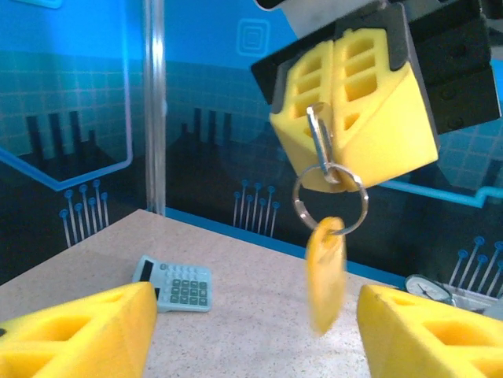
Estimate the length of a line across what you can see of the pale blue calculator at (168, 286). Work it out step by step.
Physical span ≈ 14.6 cm
Edges: (132, 279), (211, 295)
Span in pixels = √((211 − 132)² + (295 − 279)²) = 81 px
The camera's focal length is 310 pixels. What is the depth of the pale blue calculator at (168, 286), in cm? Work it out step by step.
Depth = focal length × physical span ÷ span in pixels = 310 × 14.6 ÷ 81 = 55.9 cm
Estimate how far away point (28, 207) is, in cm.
57.9
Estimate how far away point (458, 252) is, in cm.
65.2
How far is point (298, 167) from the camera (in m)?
0.11
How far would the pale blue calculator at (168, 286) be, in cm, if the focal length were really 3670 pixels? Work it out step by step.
Depth = focal length × physical span ÷ span in pixels = 3670 × 14.6 ÷ 81 = 661.5 cm
